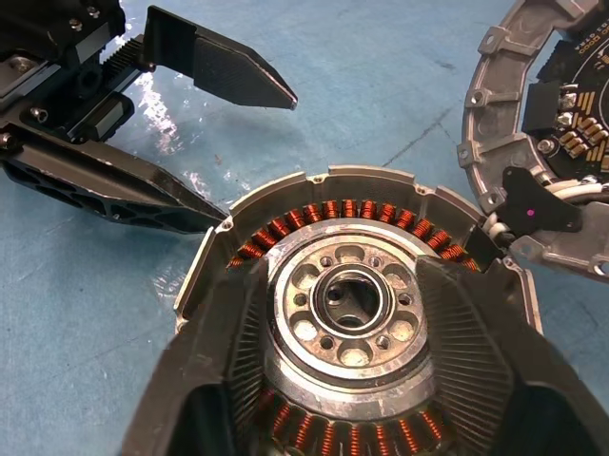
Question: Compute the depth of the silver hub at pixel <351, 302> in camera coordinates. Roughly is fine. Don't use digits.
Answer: One hundred millimetres.

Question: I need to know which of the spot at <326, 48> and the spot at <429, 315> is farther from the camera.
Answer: The spot at <326, 48>.

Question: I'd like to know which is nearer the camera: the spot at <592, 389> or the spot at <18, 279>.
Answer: The spot at <592, 389>.

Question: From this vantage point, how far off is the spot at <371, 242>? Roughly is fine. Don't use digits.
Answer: One hundred four millimetres.

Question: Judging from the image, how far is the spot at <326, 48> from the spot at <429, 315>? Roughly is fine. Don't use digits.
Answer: Two hundred six millimetres.

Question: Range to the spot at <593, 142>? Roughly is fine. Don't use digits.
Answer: Ninety-three millimetres.

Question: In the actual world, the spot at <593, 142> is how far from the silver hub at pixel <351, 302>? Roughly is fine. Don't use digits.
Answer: Seventy-three millimetres.

